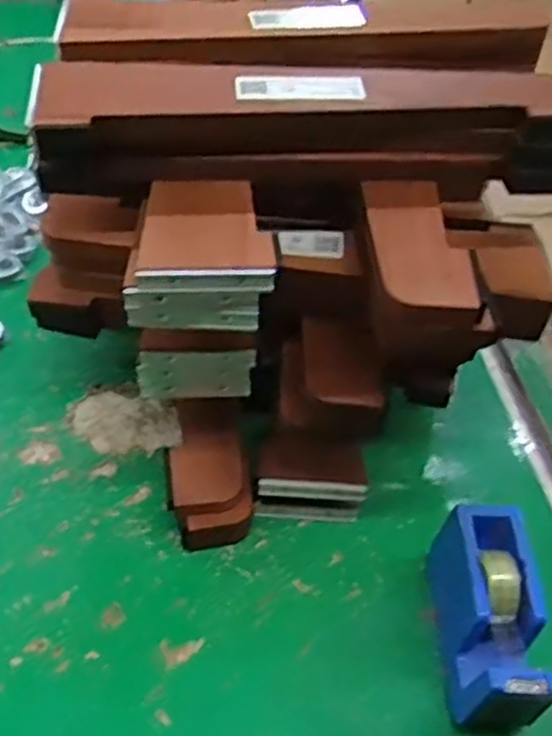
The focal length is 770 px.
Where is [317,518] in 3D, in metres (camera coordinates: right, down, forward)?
(0.032, 0.117, 0.591)

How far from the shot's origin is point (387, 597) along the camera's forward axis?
21.84 inches

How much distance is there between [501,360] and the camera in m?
0.729

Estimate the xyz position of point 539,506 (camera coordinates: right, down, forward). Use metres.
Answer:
(0.212, 0.113, 0.625)

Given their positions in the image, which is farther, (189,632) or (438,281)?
(189,632)

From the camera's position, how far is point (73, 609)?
1.722 feet

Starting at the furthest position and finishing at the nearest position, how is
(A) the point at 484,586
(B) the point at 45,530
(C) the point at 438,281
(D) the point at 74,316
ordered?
(D) the point at 74,316 > (B) the point at 45,530 > (A) the point at 484,586 > (C) the point at 438,281

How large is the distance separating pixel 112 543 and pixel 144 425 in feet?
0.391

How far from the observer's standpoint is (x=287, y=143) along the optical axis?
54.2 cm

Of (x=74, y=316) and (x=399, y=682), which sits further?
(x=74, y=316)

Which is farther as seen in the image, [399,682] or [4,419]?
[4,419]

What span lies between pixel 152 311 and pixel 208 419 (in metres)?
0.155

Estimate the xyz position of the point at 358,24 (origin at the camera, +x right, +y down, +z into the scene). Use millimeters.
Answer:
(57, -242, 568)

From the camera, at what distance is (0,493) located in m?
0.590

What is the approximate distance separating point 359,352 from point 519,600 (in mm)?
189

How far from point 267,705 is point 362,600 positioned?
0.104 metres

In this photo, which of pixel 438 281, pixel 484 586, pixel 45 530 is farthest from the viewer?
pixel 45 530

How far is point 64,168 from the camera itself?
1.555 ft

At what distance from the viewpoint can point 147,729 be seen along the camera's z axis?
47.4 cm

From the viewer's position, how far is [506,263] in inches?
20.82

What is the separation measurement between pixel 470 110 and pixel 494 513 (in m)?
0.256

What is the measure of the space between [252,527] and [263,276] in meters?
0.225

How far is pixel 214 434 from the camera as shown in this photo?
23.35 inches
